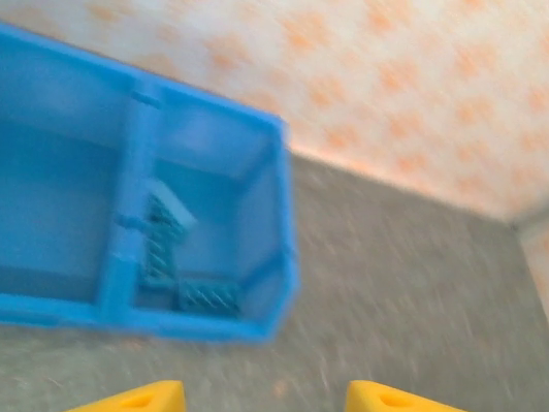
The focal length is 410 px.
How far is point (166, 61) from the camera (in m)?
0.502
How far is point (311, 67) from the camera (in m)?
0.516
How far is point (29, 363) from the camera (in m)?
0.348
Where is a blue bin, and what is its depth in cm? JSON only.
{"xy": [56, 136], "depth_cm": 44.6}
